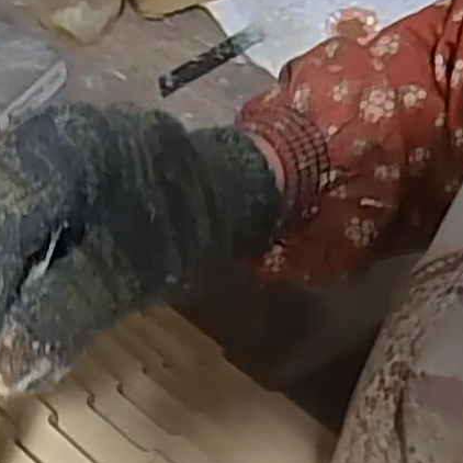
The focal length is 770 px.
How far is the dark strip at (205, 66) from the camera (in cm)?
56.5
